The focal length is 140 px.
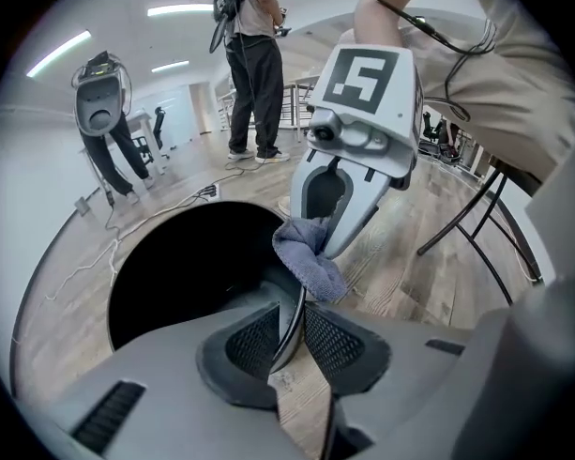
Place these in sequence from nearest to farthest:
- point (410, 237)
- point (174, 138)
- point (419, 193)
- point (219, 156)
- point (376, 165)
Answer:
point (376, 165)
point (410, 237)
point (419, 193)
point (219, 156)
point (174, 138)

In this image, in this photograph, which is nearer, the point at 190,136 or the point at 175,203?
the point at 175,203

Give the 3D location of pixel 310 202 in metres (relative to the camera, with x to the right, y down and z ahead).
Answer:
(0.026, -0.031, 0.157)

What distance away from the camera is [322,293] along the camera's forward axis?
10.8 cm

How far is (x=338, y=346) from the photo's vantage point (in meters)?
0.066

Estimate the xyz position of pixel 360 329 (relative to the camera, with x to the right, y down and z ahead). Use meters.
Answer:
(0.038, 0.053, 0.060)

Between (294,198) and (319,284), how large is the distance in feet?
0.325

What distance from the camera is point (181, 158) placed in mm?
1852

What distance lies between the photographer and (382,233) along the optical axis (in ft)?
1.544

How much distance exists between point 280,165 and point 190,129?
206.25 inches

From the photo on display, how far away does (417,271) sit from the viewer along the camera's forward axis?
344 mm

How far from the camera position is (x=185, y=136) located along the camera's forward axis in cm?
371.5

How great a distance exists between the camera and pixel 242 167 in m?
1.062

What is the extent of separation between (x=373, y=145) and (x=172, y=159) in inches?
124.03

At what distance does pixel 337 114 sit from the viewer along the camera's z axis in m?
0.091

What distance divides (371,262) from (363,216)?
0.354m

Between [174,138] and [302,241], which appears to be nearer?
[302,241]

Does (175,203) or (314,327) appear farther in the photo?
(175,203)

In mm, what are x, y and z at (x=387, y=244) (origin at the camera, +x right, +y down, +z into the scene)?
(352, 50, 432)

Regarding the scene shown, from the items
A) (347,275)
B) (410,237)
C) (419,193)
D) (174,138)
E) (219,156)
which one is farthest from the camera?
(174,138)

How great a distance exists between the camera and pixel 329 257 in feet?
0.442

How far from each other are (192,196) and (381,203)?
3.432ft

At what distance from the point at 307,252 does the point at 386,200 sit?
72.2cm
